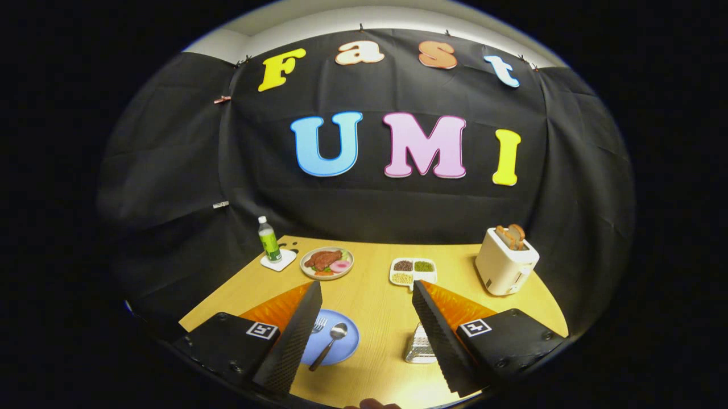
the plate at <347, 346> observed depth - 30 centimetres
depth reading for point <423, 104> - 61 centimetres
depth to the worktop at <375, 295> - 48 centimetres
